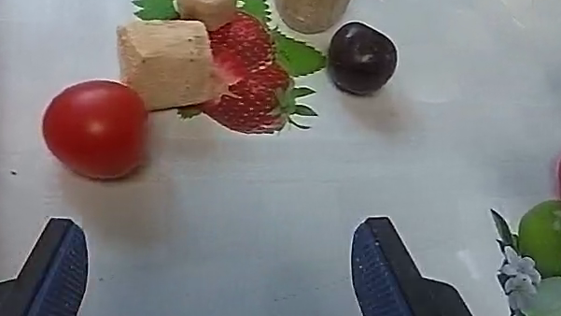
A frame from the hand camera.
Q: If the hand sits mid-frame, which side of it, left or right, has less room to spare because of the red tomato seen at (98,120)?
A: left
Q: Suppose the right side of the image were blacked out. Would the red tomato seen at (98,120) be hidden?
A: no
